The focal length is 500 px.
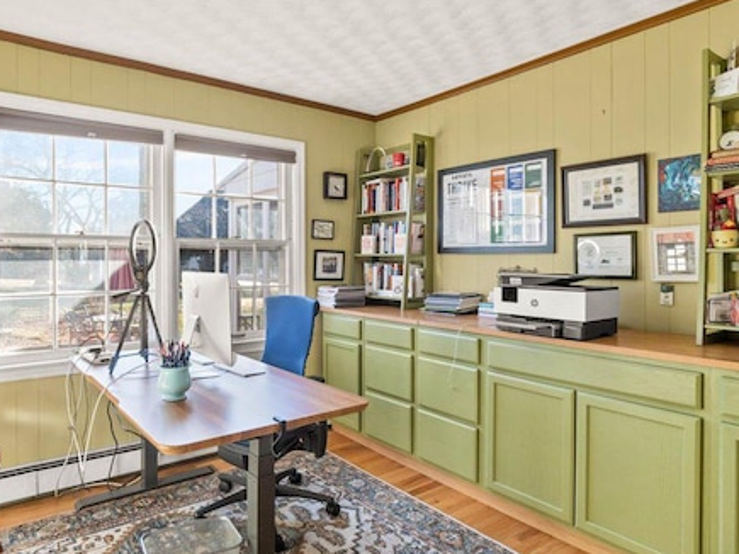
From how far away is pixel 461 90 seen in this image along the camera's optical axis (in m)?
3.71

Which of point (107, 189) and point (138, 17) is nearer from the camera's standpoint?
point (138, 17)

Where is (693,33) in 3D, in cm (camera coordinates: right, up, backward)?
(154, 117, -269)

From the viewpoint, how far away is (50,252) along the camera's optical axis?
2.74 metres

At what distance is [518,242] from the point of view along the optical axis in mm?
3385

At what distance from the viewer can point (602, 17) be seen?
277 cm

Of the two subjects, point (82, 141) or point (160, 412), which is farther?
point (82, 141)

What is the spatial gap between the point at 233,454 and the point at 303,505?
27.7 inches

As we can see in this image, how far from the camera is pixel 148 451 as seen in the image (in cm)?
266

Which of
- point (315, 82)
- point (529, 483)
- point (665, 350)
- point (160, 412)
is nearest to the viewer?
point (160, 412)

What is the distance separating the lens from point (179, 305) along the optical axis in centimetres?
322

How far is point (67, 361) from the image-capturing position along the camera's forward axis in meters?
2.70

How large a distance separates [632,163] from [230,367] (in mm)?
2360

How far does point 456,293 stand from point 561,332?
112 cm

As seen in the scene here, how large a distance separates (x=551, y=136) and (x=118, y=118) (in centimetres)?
266

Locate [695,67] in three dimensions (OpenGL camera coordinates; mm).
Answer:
(1550, 1005, -2682)

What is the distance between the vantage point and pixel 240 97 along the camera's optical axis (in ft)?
11.6

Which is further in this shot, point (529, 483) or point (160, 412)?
point (529, 483)

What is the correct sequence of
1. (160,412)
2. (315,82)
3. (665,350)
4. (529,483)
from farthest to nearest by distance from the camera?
1. (315,82)
2. (529,483)
3. (665,350)
4. (160,412)

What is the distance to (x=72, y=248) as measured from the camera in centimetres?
282

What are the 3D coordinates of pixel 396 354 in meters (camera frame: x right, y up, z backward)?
(0.16, -0.52, -3.31)

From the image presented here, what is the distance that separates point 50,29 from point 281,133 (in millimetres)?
1629

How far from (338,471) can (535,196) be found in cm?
213
